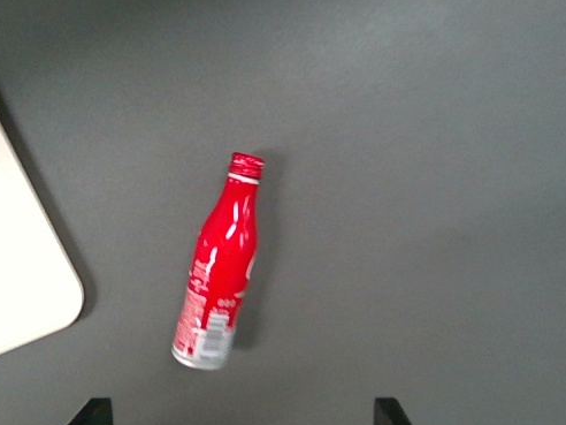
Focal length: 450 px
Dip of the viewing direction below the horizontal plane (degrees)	85
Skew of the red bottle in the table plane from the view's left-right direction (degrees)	75
